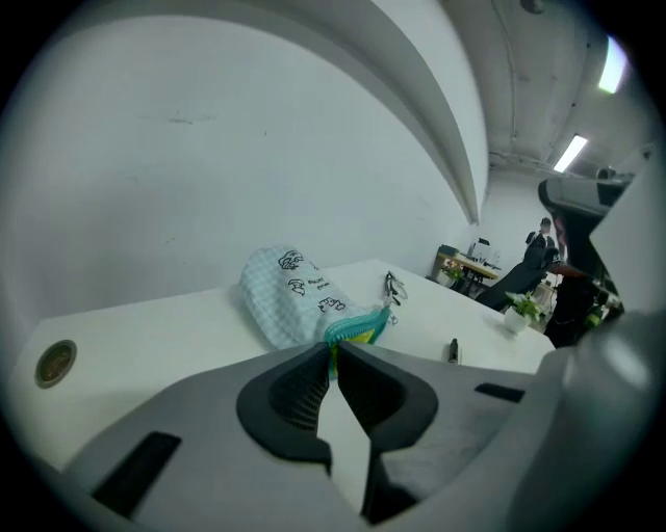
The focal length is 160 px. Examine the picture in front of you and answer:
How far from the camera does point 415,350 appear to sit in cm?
17.4

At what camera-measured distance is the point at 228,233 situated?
295mm

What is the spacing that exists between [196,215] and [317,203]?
11.35 inches

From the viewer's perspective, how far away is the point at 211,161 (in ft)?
0.729

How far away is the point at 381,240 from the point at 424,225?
0.512 metres

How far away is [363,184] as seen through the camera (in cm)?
48.4

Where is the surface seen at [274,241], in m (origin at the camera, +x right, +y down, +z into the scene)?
(-0.141, -0.060, 0.367)

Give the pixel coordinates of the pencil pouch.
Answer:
(292, 297)

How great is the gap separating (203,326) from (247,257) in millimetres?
228

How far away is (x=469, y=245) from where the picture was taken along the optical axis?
122.09 inches

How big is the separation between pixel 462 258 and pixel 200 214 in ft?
6.603

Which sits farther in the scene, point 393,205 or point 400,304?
point 393,205

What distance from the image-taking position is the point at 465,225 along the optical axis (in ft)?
7.306

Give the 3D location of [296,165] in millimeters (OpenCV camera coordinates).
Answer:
(-85, -239, 331)

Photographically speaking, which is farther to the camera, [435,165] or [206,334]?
[435,165]

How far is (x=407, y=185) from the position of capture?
655 mm

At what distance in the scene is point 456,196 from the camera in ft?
4.334

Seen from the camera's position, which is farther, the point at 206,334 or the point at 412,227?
the point at 412,227
